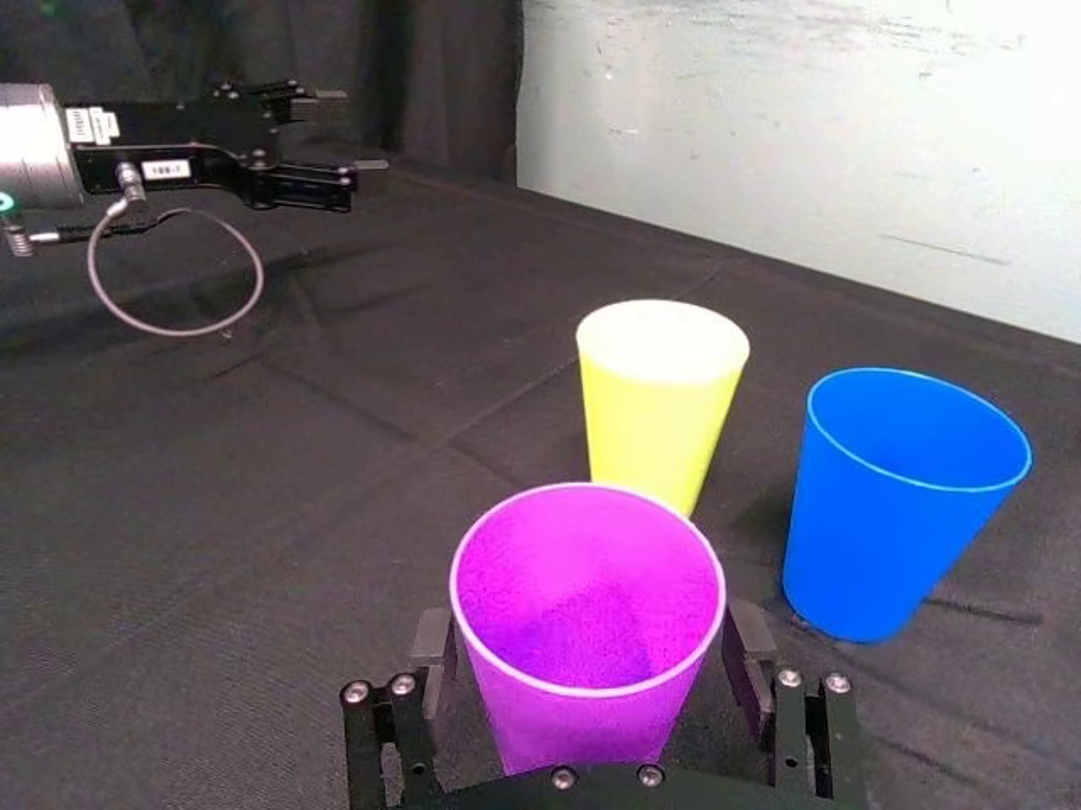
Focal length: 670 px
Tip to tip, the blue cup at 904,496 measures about 9.3 cm.
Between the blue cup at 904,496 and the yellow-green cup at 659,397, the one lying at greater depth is the yellow-green cup.
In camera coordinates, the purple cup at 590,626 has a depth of 20.5 cm.
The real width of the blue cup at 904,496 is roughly 5.9 cm.
